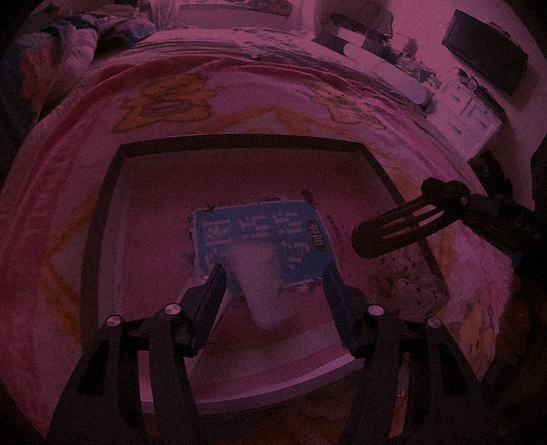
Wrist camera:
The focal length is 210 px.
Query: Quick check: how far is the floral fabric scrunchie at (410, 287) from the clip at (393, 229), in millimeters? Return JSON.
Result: {"estimate_mm": 54}
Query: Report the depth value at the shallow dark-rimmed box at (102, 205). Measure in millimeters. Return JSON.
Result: {"estimate_mm": 133}
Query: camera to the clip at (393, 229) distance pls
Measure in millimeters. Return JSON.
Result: {"estimate_mm": 143}
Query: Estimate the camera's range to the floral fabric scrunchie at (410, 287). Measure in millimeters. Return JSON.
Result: {"estimate_mm": 142}
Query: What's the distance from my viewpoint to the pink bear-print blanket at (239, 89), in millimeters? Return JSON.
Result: {"estimate_mm": 351}
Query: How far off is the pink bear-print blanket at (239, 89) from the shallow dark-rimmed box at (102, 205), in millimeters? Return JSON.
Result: {"estimate_mm": 333}
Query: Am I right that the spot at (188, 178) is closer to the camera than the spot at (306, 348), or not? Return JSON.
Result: {"estimate": false}
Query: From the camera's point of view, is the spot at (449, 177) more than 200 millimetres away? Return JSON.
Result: {"estimate": true}
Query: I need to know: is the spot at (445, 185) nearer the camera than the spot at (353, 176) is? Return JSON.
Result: {"estimate": true}
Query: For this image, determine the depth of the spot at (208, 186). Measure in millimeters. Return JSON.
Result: {"estimate_mm": 204}
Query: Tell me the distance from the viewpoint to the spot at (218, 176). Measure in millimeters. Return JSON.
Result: {"estimate_mm": 213}
